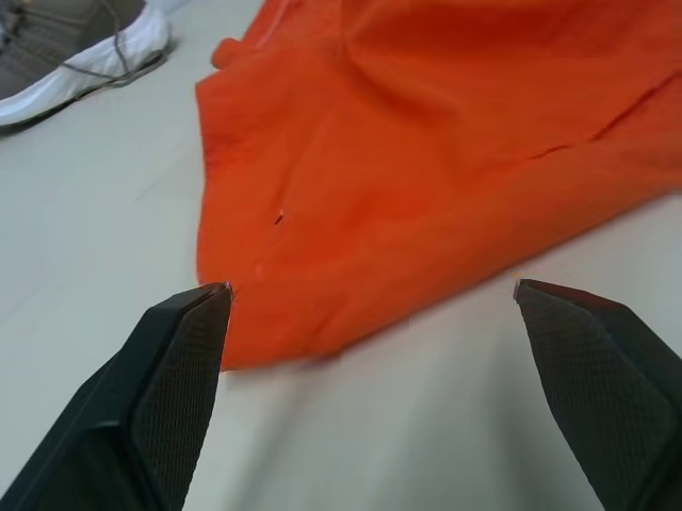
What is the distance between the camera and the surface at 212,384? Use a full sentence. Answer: In this image, the depth of the surface at 212,384 is roughly 3.5 in.
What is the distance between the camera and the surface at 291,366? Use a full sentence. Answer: In this image, the depth of the surface at 291,366 is roughly 6.1 in.
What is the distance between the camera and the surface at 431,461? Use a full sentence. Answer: In this image, the depth of the surface at 431,461 is roughly 4.6 in.
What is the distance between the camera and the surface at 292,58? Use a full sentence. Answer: In this image, the depth of the surface at 292,58 is roughly 10.5 in.
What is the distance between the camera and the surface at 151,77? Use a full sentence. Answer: In this image, the depth of the surface at 151,77 is roughly 18.8 in.
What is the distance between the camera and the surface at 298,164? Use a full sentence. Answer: In this image, the depth of the surface at 298,164 is roughly 8.9 in.
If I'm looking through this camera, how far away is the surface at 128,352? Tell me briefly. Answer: The camera depth at the surface at 128,352 is 2.6 in.
